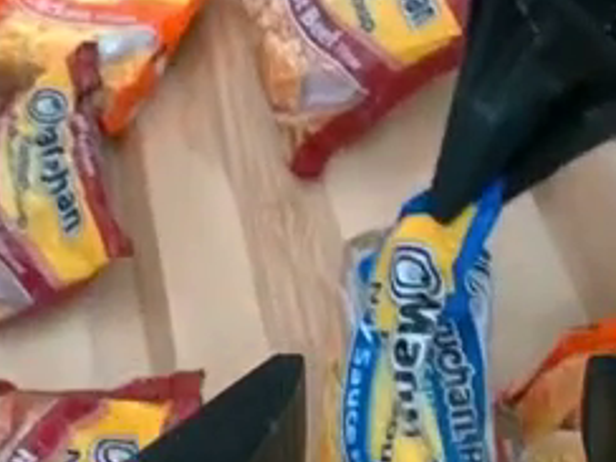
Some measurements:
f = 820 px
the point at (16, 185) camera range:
40.1 centimetres
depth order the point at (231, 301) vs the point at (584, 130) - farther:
The point at (231, 301)
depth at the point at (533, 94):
22.5 centimetres
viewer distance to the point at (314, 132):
38.7 centimetres
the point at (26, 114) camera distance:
41.6 centimetres
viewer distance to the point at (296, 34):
39.6 centimetres
